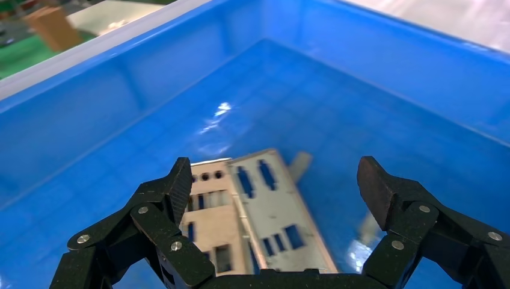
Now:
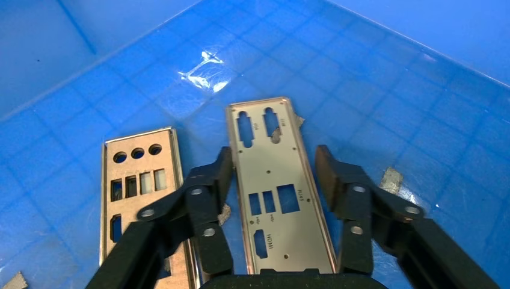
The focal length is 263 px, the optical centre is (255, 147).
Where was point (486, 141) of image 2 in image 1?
[459, 171]
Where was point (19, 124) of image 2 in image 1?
[84, 165]
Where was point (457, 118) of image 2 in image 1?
[434, 154]
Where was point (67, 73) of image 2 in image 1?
[121, 124]
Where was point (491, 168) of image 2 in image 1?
[464, 193]
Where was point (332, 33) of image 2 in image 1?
[330, 88]
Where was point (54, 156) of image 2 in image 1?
[113, 190]
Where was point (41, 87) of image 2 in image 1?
[102, 135]
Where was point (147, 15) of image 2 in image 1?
[183, 78]
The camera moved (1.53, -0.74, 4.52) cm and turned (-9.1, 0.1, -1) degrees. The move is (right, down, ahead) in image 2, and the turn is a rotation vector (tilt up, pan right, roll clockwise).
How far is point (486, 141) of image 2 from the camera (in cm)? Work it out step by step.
Match in image 1: (459, 171)
Lens distortion: small
Corrected for the turn = (459, 171) rotated by (9.1, -0.1, 1) degrees = (458, 133)
Shift in x = 458 − 486 = -28 px
Pixels from centre = 458 − 255 = 203 px
Depth = (focal length × move right − pixels from centre × move ahead) / shift = (263 × 1.53 − 203 × 4.52) / (-28) = (402.39 − 917.56) / (-28) = -515.17 / (-28) = 18.4 cm
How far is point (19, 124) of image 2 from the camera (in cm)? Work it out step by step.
Match in image 1: (84, 165)
Lens distortion: small
Corrected for the turn = (84, 165) rotated by (9.1, -0.1, 1) degrees = (83, 120)
Shift in x = 83 − 19 = 64 px
Pixels from centre = 83 − 255 = -172 px
Depth = (focal length × move right − pixels from centre × move ahead) / shift = (263 × 1.53 − (-172) × 4.52) / 64 = (402.39 − (-777.44)) / 64 = 1179.83 / 64 = 18.4 cm
